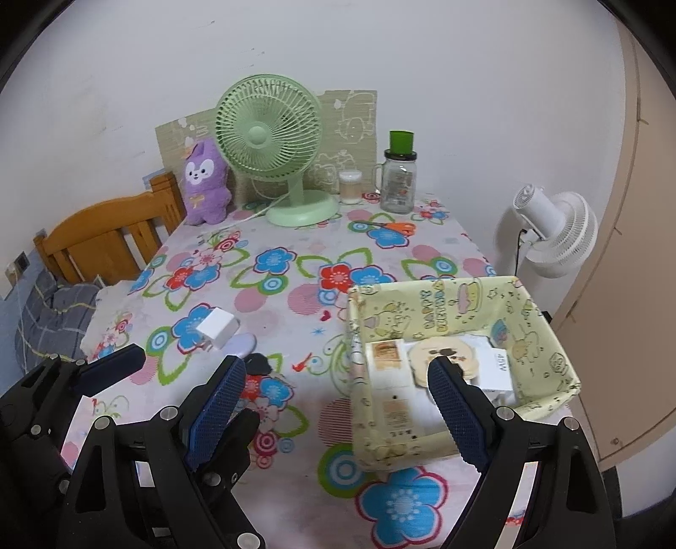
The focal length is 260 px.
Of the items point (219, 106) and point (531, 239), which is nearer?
point (219, 106)

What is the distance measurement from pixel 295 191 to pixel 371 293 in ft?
1.30

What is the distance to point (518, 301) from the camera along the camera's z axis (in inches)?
9.13

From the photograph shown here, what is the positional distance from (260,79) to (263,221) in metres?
0.32

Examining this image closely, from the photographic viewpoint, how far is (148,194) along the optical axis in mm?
570

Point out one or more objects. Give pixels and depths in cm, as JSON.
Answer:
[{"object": "yellow box", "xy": [545, 334], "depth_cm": 18.8}]

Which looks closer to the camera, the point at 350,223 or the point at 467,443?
the point at 467,443

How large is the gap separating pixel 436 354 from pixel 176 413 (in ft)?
0.81

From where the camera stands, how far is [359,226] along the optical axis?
1.712 ft

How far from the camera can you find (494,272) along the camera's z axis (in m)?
0.40

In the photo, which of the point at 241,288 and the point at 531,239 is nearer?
the point at 241,288

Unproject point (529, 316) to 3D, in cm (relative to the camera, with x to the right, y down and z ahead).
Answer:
(19.9, 2.7, 21.3)

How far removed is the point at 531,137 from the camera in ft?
1.70

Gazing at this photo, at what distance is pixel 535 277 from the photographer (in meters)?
0.90

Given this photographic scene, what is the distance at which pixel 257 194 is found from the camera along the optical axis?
0.66 metres

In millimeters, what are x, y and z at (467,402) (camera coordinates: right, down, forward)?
(45, 39, 75)

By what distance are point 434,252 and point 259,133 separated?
37.2cm

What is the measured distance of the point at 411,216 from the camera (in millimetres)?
552
